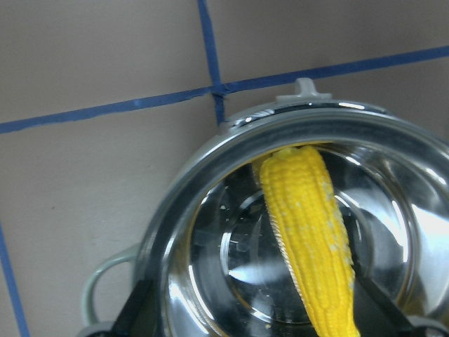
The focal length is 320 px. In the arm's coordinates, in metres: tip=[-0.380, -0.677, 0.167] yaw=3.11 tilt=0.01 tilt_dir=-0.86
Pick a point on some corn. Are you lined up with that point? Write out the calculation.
Corn: at (309, 229)
Spot straight below the gripper: (242, 225)
Error right in the picture ≈ 0.048 m
Error up in the picture ≈ 0.006 m
Picture right, in the arm's axes = (cos(yaw), sin(yaw)) = (cos(3.11), sin(3.11)) = (-1.000, 0.032)
Picture up, in the arm's axes = (-sin(yaw), cos(yaw)) = (-0.032, -1.000)
Move = error right · picture right + error up · picture up = 0.048 · (-1.000, 0.032) + 0.006 · (-0.032, -1.000) = (-0.048, -0.004) m
Goal = tip + move = (-0.380, -0.677) + (-0.048, -0.004) = (-0.428, -0.681) m
Length of the move = √((-0.048)² + (-0.004)²) = 0.048 m
Lined up (within 0.02 m)? 0.048 ≥ 0.02, so no
